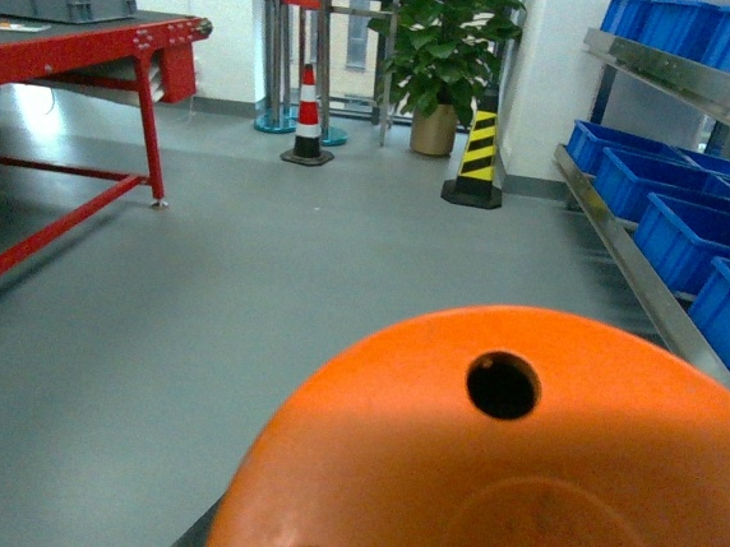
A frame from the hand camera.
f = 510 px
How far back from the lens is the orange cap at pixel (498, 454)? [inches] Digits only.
2.7

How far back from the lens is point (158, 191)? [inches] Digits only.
96.7

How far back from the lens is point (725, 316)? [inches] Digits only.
48.8

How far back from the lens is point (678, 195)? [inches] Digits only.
72.7

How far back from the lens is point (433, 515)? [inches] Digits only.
2.5

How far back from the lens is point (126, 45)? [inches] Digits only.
79.2

